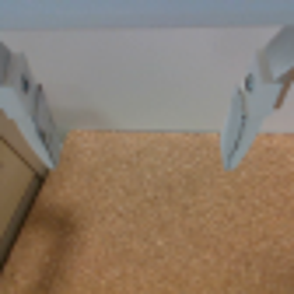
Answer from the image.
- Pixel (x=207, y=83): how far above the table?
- 8.5 cm
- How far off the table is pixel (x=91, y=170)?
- 0.0 cm
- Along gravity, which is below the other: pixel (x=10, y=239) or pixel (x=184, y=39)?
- Pixel (x=10, y=239)
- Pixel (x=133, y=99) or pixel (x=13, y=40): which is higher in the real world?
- Pixel (x=13, y=40)
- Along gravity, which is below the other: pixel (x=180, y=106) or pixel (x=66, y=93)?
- Pixel (x=180, y=106)
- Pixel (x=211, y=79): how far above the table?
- 9.0 cm
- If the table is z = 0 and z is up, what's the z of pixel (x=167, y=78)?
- 9.7 cm
